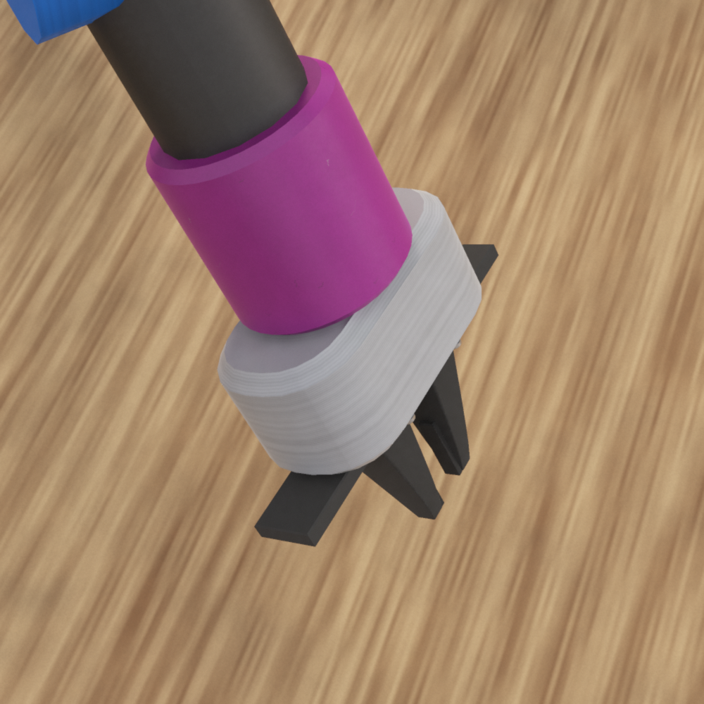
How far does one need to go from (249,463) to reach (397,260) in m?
0.198

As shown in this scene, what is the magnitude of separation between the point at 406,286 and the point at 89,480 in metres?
0.218

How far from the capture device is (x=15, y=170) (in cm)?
62.8

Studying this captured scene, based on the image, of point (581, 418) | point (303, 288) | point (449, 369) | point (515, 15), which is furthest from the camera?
point (515, 15)

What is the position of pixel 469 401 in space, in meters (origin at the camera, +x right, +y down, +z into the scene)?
(0.052, 0.022, 0.568)

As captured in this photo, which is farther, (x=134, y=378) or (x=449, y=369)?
(x=134, y=378)

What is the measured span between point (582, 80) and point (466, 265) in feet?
0.904

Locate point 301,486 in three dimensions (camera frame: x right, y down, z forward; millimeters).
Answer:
(-16, 42, 401)

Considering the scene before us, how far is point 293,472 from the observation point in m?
0.407

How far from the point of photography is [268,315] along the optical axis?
377 millimetres

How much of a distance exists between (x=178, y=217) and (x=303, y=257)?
0.127 ft

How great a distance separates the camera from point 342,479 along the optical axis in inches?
15.55

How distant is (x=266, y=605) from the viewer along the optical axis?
523 millimetres

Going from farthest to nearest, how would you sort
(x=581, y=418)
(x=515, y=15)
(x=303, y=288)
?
1. (x=515, y=15)
2. (x=581, y=418)
3. (x=303, y=288)

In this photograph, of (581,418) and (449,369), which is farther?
(581,418)

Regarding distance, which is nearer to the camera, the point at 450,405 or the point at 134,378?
the point at 450,405

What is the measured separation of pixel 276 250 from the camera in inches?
14.13

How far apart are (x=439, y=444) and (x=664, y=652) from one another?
143mm

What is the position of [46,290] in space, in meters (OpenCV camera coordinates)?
(-0.141, -0.029, 0.595)

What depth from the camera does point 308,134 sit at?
0.346 m

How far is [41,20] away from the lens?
0.312m

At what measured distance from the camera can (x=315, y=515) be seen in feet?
1.272

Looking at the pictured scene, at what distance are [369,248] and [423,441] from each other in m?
0.203
